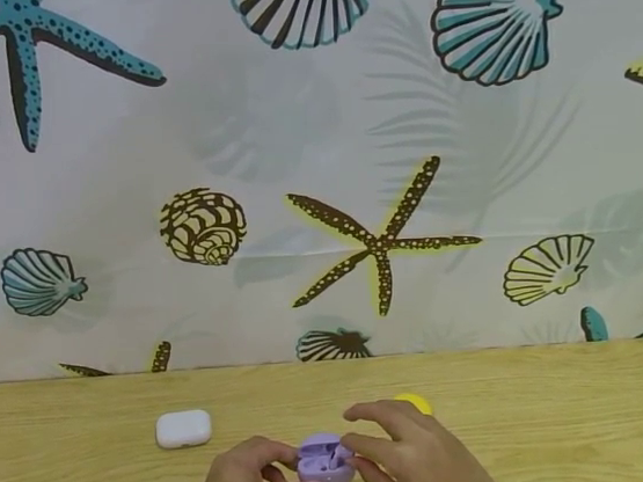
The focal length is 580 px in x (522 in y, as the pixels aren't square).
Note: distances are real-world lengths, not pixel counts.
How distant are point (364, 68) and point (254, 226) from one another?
182 mm

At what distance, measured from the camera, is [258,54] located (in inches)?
17.87

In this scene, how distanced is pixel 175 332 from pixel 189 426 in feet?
0.39

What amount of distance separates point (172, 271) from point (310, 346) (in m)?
0.20

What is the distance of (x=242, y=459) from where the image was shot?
1.438 feet

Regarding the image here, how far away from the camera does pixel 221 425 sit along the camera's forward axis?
2.003 feet

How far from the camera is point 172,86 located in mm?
451

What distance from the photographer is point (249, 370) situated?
2.248 feet

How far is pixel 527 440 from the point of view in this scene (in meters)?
0.61

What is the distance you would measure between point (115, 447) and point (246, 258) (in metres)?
0.27

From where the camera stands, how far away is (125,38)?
16.43 inches

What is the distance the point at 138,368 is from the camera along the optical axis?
0.67 meters

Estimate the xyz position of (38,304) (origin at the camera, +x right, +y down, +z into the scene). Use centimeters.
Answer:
(-29.0, 7.2, 56.7)

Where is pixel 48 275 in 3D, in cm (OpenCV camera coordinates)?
(-26.4, 3.6, 53.8)

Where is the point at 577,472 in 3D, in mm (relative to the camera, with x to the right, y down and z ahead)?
(255, 258, 583)

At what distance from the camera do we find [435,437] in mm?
410
